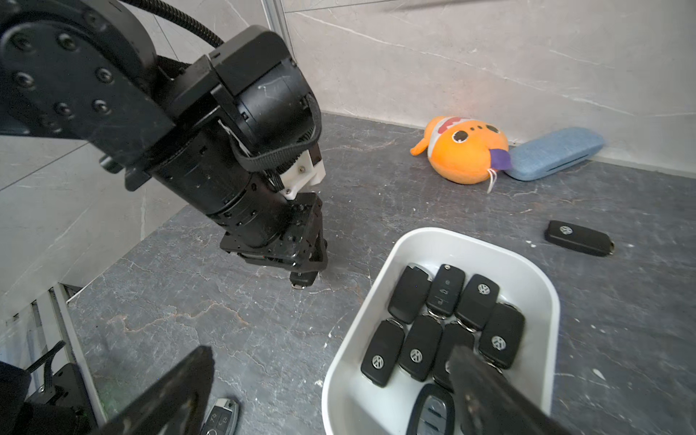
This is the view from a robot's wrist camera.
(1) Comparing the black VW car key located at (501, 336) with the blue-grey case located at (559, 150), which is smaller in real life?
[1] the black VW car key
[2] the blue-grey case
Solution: 1
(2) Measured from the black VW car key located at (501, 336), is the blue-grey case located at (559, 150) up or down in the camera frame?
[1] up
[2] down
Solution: 1
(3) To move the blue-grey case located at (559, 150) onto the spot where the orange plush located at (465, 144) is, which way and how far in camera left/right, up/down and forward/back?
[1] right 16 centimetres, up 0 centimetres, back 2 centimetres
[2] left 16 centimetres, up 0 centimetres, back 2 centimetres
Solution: 2
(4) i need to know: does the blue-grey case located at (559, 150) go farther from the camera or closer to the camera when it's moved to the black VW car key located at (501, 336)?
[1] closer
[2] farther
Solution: 1
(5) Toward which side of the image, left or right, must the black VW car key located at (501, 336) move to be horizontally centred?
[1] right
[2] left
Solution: 2
